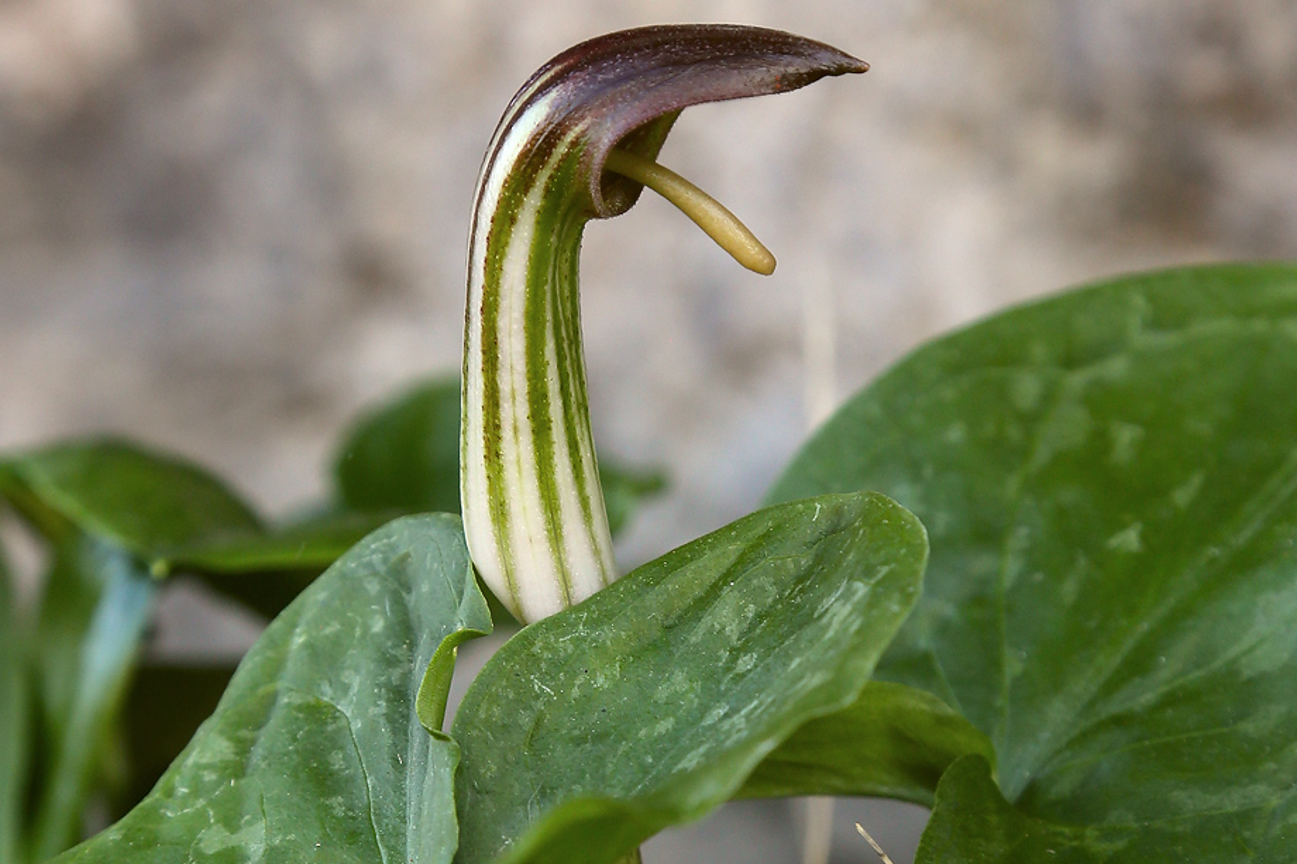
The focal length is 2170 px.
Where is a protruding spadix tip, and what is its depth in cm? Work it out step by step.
Location: (695, 209)
Endpoints: (612, 150), (774, 267)
Span in pixels = √((774 − 612)² + (267 − 150)²) = 200 px
Real span ≈ 2.1 cm
Depth = focal length × real span ÷ span in pixels = 2170 × 2.1 ÷ 200 = 22.8 cm
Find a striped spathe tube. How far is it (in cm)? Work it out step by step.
Location: (537, 281)
Endpoints: (482, 579), (664, 27)
Span in pixels = √((664 − 482)² + (579 − 27)²) = 581 px
Real span ≈ 6.2 cm
Depth = focal length × real span ÷ span in pixels = 2170 × 6.2 ÷ 581 = 23.2 cm
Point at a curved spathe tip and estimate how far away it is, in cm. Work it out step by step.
Location: (657, 89)
Endpoints: (495, 133), (855, 55)
Span in pixels = √((855 − 495)² + (133 − 55)²) = 368 px
Real span ≈ 3.8 cm
Depth = focal length × real span ÷ span in pixels = 2170 × 3.8 ÷ 368 = 22.4 cm
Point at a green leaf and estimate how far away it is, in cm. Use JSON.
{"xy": [1215, 563], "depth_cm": 27.0}
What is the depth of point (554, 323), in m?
0.231
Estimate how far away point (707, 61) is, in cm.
22.5
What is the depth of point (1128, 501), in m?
0.277
